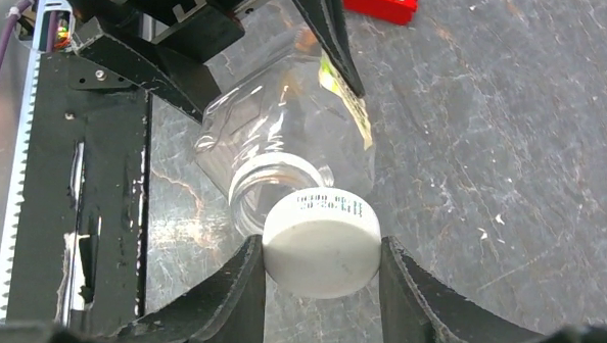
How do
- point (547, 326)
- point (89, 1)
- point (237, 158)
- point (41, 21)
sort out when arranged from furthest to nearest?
1. point (41, 21)
2. point (547, 326)
3. point (89, 1)
4. point (237, 158)

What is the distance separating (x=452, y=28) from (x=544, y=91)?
0.129 metres

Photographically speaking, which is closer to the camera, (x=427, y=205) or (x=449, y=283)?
(x=449, y=283)

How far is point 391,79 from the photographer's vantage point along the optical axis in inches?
19.48

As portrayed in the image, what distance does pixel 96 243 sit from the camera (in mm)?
424

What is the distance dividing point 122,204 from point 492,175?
376 millimetres

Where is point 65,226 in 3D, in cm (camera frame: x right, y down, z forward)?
(-22.4, 5.2, 42.7)

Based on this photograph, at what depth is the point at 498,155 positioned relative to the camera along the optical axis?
1.514 feet

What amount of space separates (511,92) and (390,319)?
0.454 m

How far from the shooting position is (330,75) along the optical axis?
221mm

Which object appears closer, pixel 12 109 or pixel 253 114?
pixel 253 114

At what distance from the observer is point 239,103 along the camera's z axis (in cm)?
21.6

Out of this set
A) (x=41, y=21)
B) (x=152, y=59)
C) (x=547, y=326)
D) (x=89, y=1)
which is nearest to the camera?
(x=89, y=1)

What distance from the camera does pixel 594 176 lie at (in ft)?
1.489

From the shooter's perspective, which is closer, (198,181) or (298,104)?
(298,104)

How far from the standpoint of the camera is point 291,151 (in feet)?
0.613

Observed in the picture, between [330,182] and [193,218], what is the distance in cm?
27.0

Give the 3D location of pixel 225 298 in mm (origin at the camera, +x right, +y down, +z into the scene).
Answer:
(-16, 26, 91)

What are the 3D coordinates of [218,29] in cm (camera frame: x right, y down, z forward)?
(-5.3, -8.9, 28.3)

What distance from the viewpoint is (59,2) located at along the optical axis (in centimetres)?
52.6

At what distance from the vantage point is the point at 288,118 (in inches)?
7.65

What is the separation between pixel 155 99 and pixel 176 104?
0.233 metres

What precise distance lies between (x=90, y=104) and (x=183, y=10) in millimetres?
259
